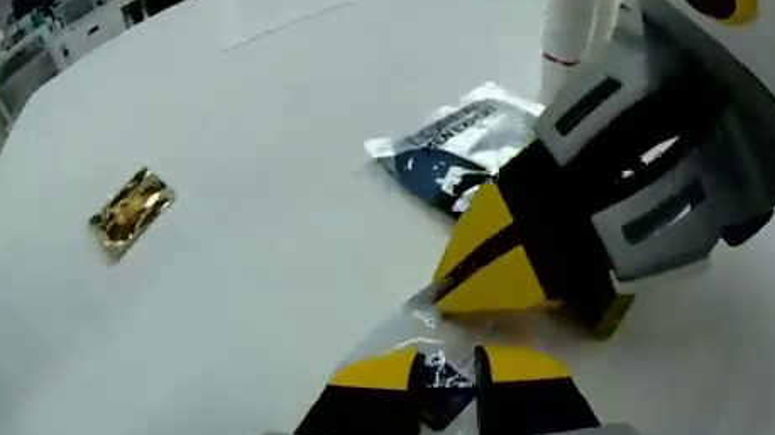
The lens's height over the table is 13.3 centimeters.
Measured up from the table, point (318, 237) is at 0.0 centimeters.
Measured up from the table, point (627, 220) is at 6.2 centimeters.
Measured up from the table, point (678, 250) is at 6.5 centimeters.
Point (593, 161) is 6.1 centimeters above the table.
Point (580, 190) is 5.6 centimeters above the table.
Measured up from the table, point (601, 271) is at 4.8 centimeters.
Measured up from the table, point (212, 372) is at 0.0 centimeters.
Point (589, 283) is 4.4 centimeters above the table.
